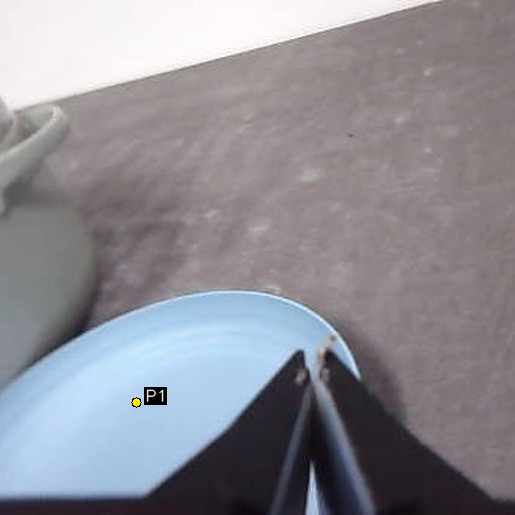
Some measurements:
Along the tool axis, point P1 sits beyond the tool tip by 16.1 cm.
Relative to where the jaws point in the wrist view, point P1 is 12.1 cm down.
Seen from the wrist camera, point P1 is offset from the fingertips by 8.5 cm to the left.
